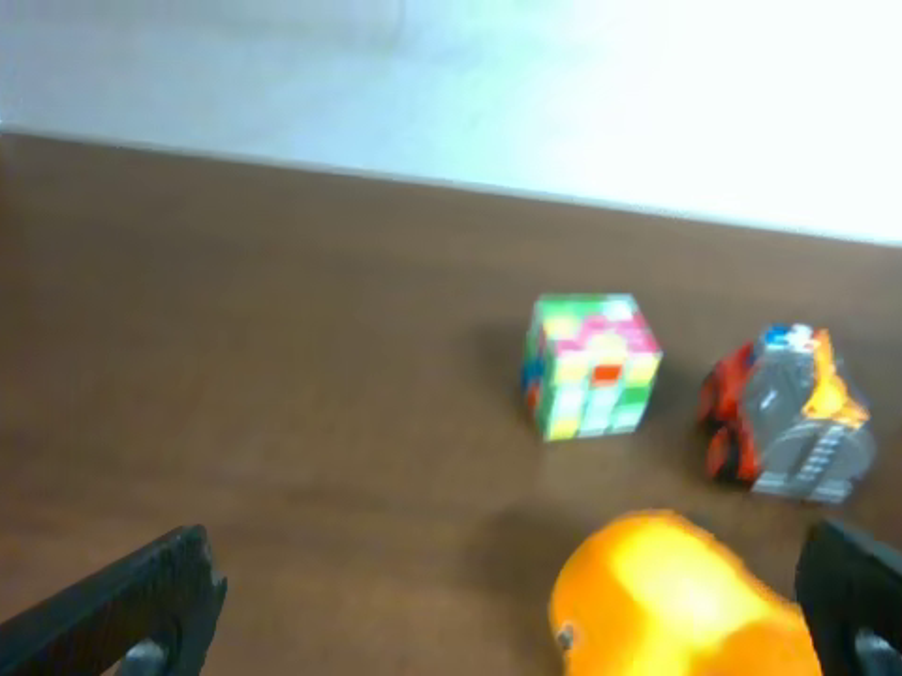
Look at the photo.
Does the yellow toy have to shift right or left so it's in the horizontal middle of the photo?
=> left
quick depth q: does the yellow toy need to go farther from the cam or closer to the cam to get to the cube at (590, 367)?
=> farther
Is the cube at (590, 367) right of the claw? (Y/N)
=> Y
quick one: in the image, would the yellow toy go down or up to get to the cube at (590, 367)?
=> up
